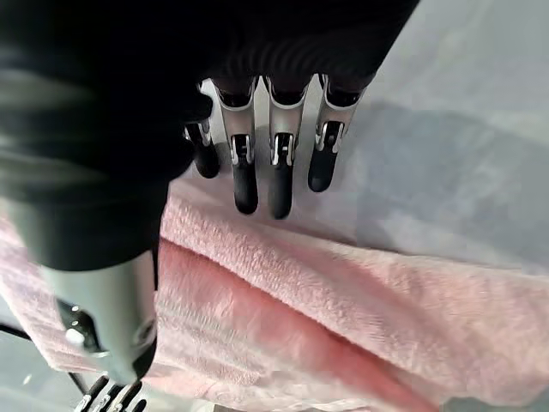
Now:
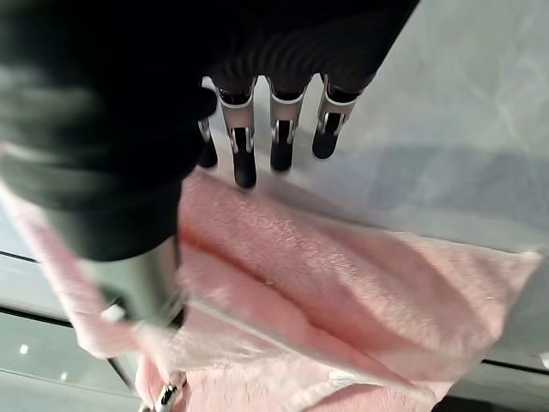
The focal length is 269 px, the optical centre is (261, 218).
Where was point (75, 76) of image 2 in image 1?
on the gripper
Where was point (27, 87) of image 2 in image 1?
on the gripper
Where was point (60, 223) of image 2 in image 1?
on the gripper
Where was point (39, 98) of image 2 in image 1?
on the gripper
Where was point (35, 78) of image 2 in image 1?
on the gripper
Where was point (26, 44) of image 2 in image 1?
on the gripper
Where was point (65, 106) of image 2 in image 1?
on the gripper
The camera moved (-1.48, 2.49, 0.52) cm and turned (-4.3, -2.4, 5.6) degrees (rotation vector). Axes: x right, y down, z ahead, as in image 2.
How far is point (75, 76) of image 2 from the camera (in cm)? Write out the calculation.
Match in image 1: it moves with the camera, so can't triangulate
Depth: about 4.2 cm
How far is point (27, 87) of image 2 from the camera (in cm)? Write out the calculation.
Match in image 1: it moves with the camera, so can't triangulate
Depth: about 4.2 cm
